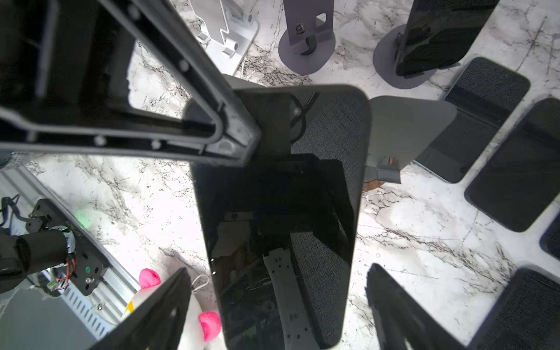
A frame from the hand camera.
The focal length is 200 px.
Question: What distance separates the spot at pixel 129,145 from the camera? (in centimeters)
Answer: Looks like 6.3 cm.

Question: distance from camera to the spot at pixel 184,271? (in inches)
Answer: Its depth is about 3.7 in.

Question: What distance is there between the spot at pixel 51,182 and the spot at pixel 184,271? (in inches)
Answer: I get 19.9 in.

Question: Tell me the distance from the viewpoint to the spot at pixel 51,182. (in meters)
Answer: It's about 0.396 m away.

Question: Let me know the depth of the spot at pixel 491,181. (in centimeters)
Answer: It's roughly 24.2 cm from the lens.

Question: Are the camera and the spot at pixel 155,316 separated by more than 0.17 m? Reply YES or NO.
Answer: NO

